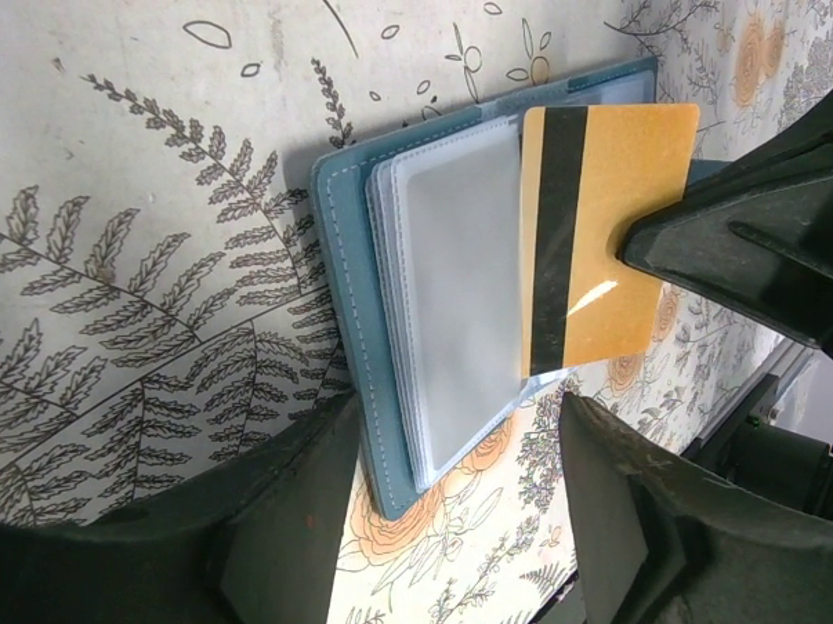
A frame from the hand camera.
Is the orange-gold credit card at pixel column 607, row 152 less than 4 cm away from the gripper tips or not?
No
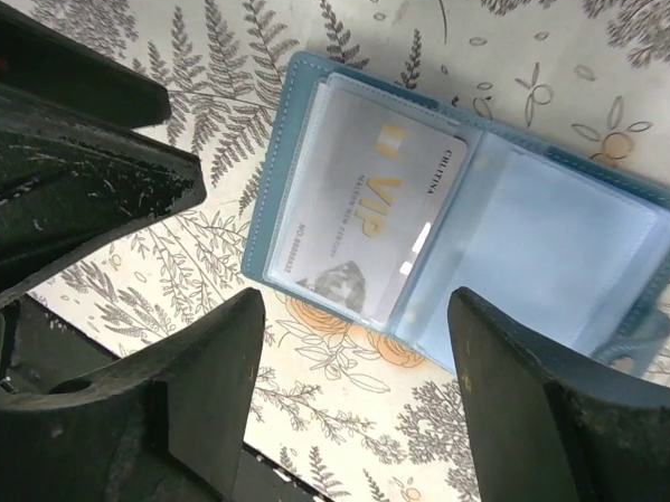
Is the silver-grey credit card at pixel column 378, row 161 less than 3 cm away from the gripper tips or not?
No
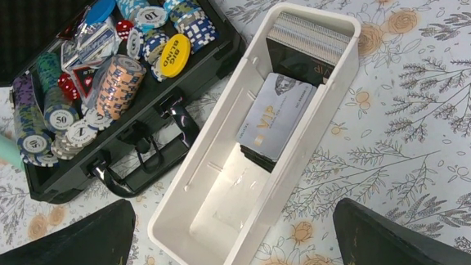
Is the silver-grey credit card less than 20 cm away from the gripper tips or not?
No
